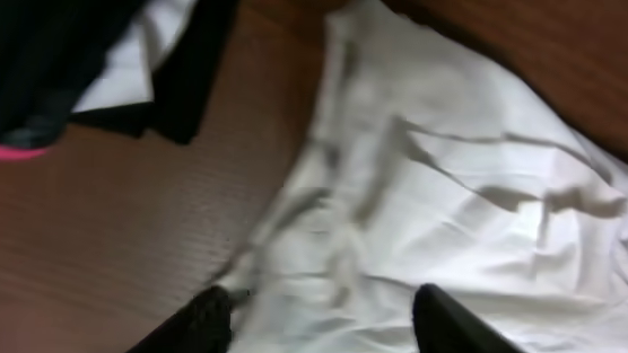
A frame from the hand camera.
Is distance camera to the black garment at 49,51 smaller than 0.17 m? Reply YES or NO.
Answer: YES
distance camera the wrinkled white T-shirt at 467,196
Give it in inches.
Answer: about 8.8 in
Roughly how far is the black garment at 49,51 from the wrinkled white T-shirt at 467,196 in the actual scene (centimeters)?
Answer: about 21.8 cm
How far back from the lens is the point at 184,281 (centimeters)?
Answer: about 22.9 cm
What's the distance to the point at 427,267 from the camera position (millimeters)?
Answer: about 228 mm
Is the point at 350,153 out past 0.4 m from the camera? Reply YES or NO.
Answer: NO
